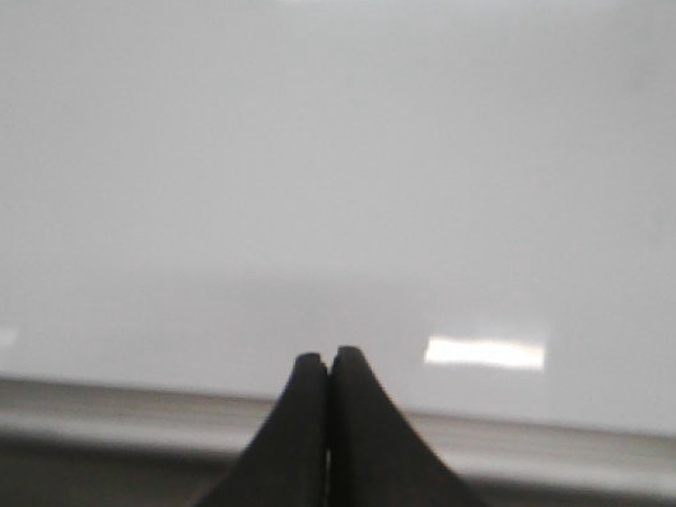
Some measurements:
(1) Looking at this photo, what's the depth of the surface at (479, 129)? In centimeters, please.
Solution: About 22.5 centimeters from the camera.
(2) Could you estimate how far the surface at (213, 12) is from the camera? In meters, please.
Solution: Its depth is about 0.232 meters.
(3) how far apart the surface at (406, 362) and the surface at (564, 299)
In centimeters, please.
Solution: Just about 5.8 centimeters.
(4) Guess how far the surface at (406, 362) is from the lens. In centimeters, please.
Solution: Around 21.8 centimeters.
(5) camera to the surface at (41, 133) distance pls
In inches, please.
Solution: It's 9.2 inches away.
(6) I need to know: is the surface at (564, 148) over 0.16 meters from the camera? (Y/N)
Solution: Y
